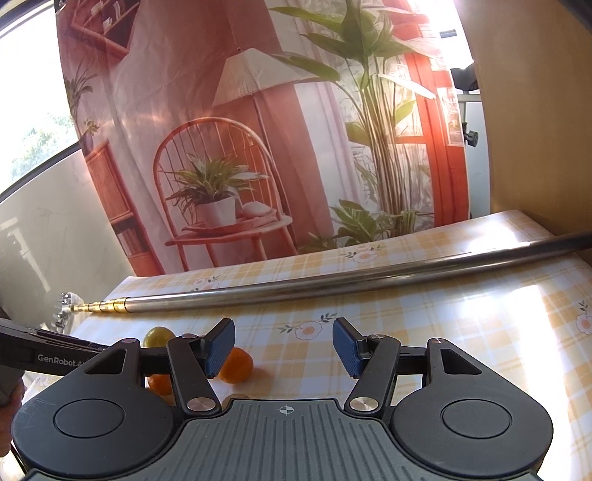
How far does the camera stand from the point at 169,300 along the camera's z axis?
16.66 inches

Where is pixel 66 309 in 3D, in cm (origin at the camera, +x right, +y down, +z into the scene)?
(-57.2, 13.2, 55.0)

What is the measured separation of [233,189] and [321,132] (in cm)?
29.8

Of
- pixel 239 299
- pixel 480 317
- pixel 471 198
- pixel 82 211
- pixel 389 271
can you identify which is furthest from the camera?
pixel 82 211

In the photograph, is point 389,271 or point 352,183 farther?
point 352,183

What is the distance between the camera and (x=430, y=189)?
61.2 cm

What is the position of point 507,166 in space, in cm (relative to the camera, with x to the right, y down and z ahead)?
(43.3, -17.9, 38.5)

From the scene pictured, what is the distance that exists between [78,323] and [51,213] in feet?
2.74

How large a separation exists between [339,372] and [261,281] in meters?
0.23

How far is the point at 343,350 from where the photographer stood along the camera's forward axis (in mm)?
114

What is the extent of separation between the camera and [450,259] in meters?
0.29

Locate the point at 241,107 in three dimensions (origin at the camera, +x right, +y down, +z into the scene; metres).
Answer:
(-0.112, -0.390, 0.635)

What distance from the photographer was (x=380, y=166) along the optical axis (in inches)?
24.87

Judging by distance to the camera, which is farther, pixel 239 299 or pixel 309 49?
pixel 309 49

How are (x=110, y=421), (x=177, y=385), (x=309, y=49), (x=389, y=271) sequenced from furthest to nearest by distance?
(x=309, y=49), (x=389, y=271), (x=177, y=385), (x=110, y=421)

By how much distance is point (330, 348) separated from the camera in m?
0.28

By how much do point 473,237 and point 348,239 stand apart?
421mm

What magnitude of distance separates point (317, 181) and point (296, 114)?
0.612 ft

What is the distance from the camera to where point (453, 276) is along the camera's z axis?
0.29m

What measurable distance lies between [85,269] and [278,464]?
4.938ft

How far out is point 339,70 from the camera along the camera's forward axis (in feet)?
1.75

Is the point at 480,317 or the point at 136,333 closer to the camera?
the point at 480,317

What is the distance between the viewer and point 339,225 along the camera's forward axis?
75.3cm
